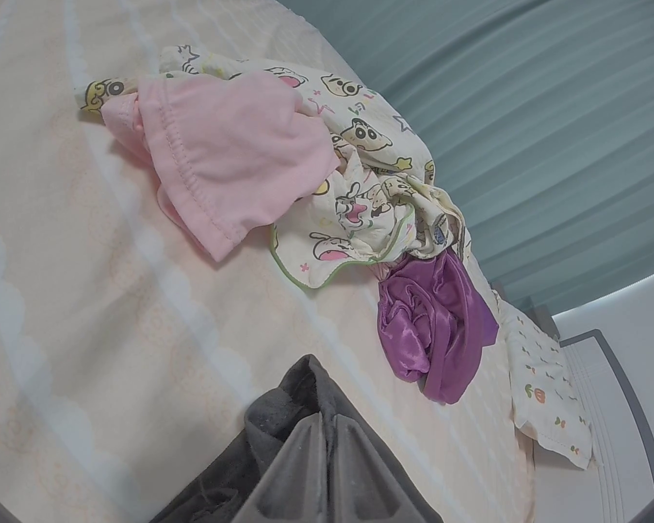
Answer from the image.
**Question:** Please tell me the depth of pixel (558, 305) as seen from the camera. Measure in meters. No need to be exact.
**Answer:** 1.22 meters

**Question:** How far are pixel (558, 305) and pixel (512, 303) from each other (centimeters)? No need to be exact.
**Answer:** 32 centimeters

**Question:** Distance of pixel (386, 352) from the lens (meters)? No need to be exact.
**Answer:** 0.23 meters

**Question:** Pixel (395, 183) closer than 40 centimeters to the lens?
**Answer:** Yes

